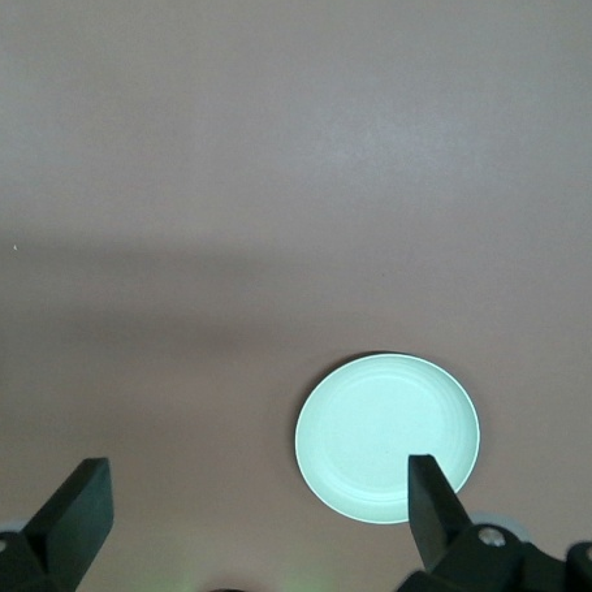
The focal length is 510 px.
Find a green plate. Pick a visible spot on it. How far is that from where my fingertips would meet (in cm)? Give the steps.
Where the fingertips would meet: pixel (260, 465), depth: about 16.4 cm
Green plate: pixel (388, 437), depth: about 63.2 cm
Ahead = object depth - fingertip depth = 63.2 - 16.4 = 46.8 cm
Right of the fingertips: about 13.0 cm
Down from the fingertips: about 13.7 cm
Distance = sqrt(ahead^2 + right^2 + down^2) = sqrt(46.8^2 + 13.0^2 + 13.7^2) = 50.5 cm
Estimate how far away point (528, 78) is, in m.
0.556
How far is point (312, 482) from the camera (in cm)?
63.0
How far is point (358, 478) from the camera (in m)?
0.642
